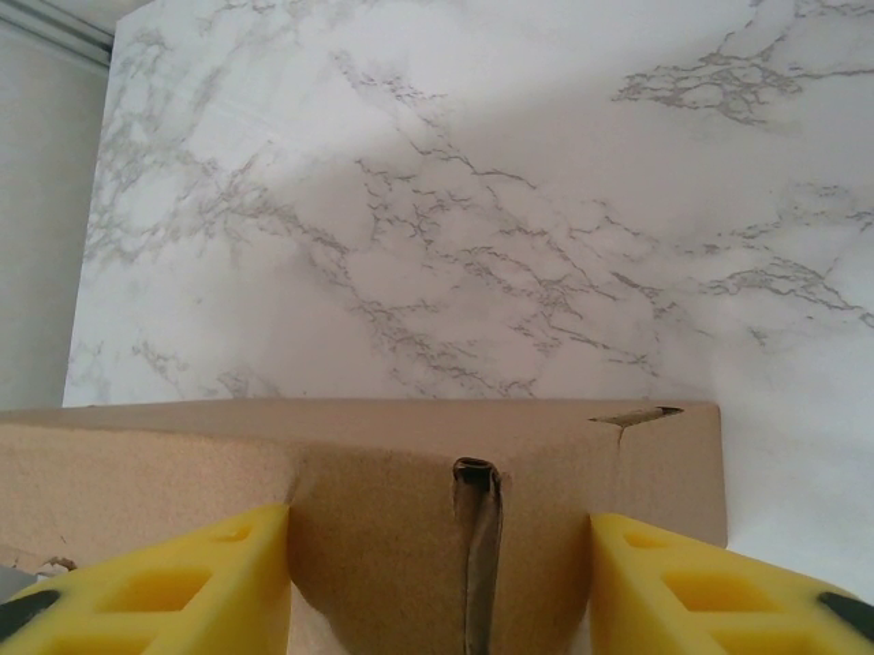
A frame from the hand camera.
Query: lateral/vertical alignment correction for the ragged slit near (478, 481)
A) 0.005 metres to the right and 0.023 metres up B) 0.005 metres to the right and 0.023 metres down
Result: A
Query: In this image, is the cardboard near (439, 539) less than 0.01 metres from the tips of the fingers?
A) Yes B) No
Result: B
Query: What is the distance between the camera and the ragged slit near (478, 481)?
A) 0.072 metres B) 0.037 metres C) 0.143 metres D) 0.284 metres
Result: A
